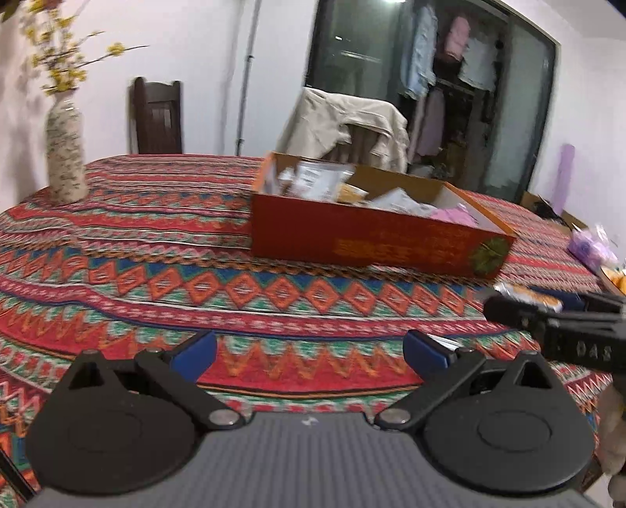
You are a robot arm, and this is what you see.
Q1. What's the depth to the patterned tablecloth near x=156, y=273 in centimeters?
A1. ~25.4 cm

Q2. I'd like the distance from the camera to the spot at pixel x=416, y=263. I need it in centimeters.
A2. ~31.9 cm

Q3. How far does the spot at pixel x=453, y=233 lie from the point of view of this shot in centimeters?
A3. ~29.7 cm

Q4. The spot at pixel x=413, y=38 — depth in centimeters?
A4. ~201.4 cm

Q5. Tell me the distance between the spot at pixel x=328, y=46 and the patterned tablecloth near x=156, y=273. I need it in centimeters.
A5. ~211.1 cm

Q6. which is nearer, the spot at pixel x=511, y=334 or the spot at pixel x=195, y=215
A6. the spot at pixel x=511, y=334

